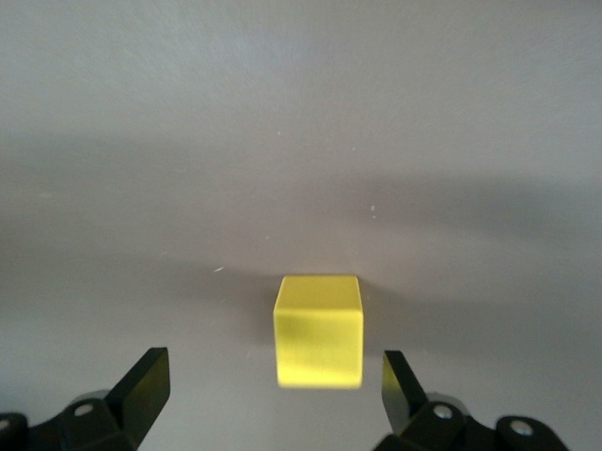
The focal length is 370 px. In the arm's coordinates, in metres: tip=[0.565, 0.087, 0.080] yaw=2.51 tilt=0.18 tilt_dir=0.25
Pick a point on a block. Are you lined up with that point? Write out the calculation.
Block: pixel (318, 314)
Going straight down, the gripper lands at: (290, 318)
Offset right in the image ≈ 0.015 m
Offset up in the image ≈ 0.003 m
Image right, in the arm's axes = (cos(yaw), sin(yaw)) = (cos(2.51), sin(2.51)) = (-0.807, 0.590)
Image up, in the arm's axes = (-sin(yaw), cos(yaw)) = (-0.590, -0.807)
Move = offset right × image right + offset up × image up = 0.015 × (-0.807, 0.590) + 0.003 × (-0.590, -0.807) = (-0.014, 0.006) m
Goal = tip + move = (0.565, 0.087) + (-0.014, 0.006) = (0.551, 0.093) m
Length of the move = √((-0.014)² + 0.006²) = 0.015 m
Lined up (within 0.02 m)? 0.015 < 0.02, so yes
